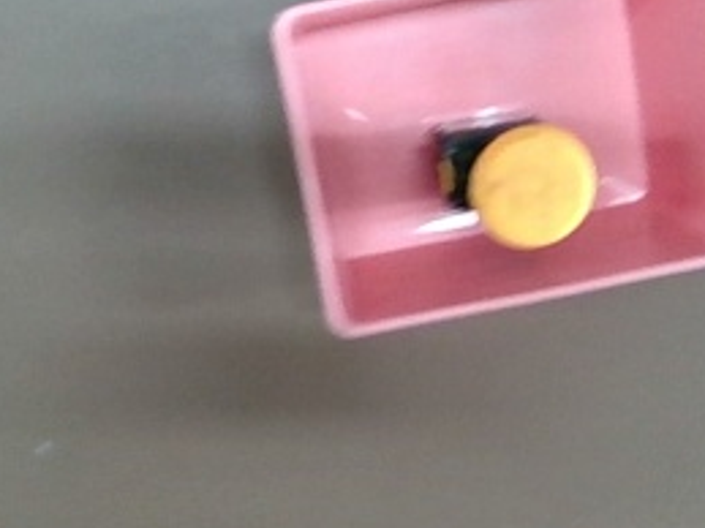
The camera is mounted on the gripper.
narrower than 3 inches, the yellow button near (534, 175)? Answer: yes
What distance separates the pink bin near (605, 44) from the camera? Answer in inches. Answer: 15.9 inches
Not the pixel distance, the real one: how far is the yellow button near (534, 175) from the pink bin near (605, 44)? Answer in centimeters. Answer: 10.2 centimeters
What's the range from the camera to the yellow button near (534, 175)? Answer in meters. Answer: 0.327 meters
